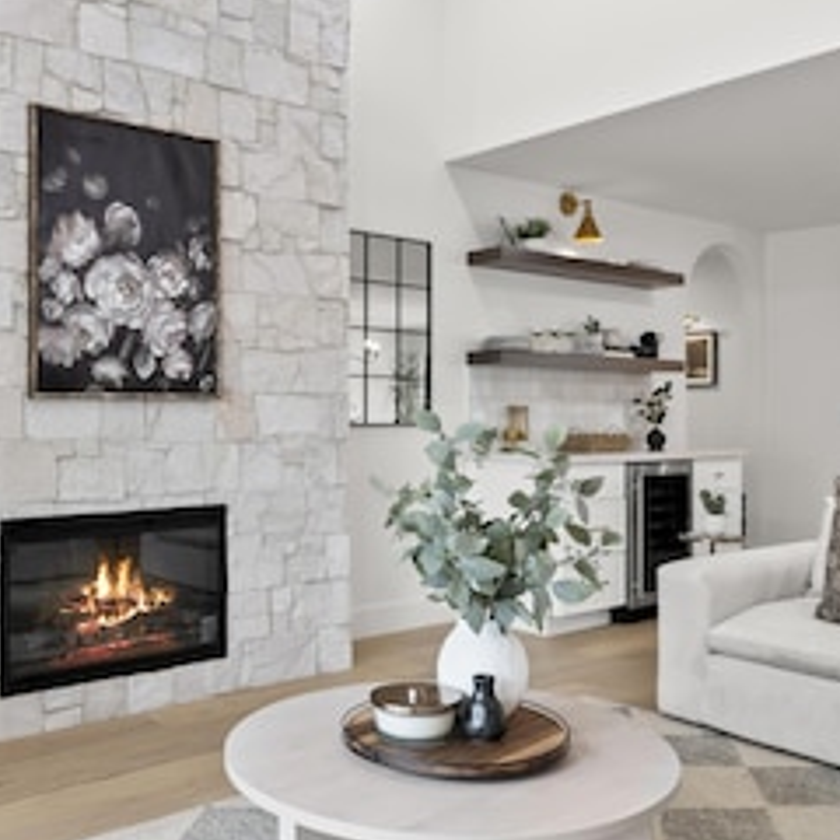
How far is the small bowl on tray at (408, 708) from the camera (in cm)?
210.9
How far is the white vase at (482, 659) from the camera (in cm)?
219.3
